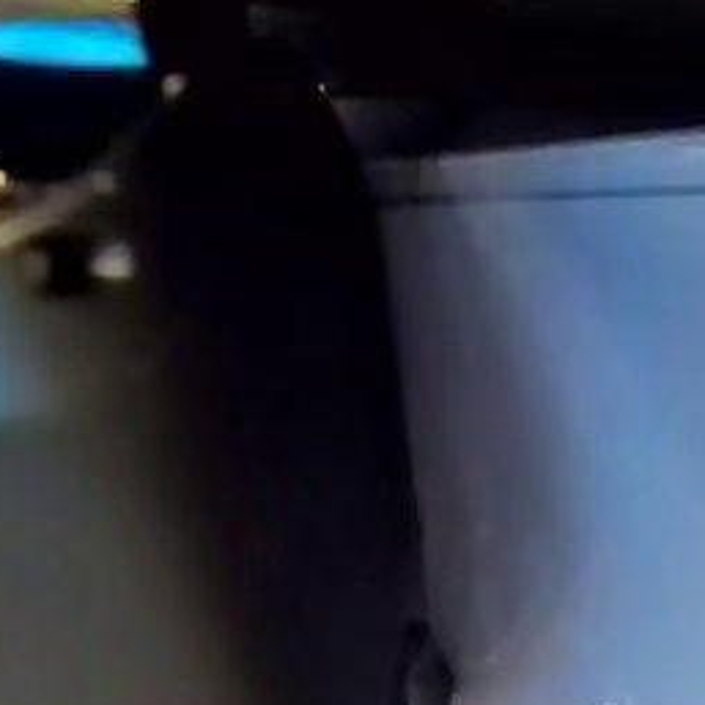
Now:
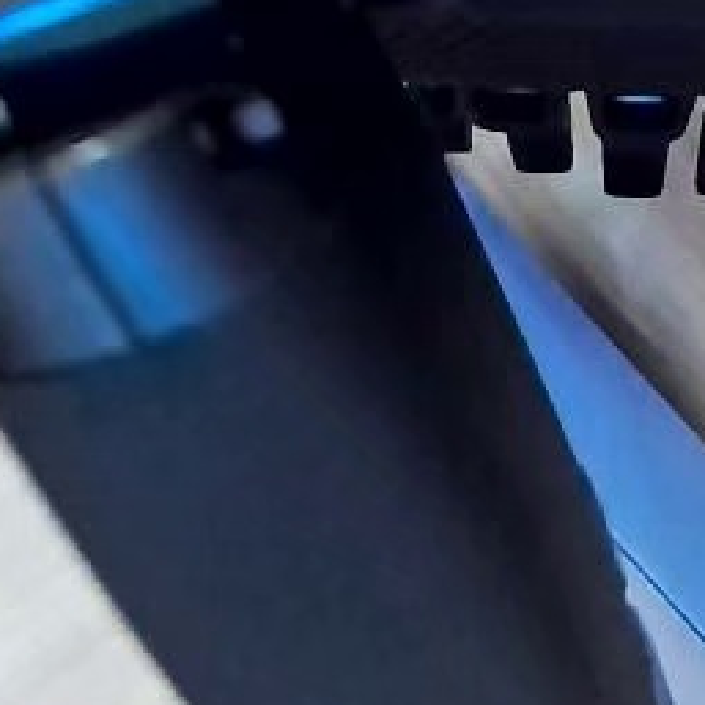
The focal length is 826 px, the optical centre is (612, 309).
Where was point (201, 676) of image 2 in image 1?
on the gripper
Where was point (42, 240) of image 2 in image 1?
moved
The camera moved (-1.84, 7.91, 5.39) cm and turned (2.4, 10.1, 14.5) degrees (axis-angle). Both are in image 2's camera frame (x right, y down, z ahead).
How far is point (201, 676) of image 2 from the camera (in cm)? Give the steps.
Same point in image 1: it moves with the camera, so can't triangulate
Depth by eye ≈ 5.8 cm
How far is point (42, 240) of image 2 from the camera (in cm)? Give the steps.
Same point in image 1: it moved, so can't triangulate
Depth by eye ≈ 4.3 cm
